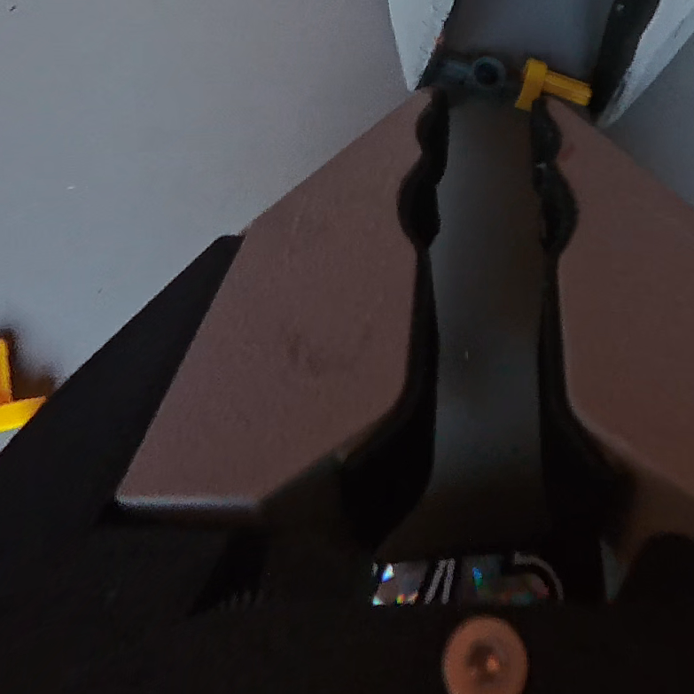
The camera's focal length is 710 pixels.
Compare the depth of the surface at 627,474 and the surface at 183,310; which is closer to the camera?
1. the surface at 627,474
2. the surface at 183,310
1

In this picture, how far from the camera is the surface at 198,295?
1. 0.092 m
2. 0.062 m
1

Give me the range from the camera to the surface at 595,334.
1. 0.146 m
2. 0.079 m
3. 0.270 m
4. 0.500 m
2

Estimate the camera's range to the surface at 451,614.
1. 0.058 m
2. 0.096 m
1

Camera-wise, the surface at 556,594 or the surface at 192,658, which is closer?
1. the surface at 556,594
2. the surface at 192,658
2

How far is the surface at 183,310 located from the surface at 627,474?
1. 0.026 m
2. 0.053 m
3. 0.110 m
2

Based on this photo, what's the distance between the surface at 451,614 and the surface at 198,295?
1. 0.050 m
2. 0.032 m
1

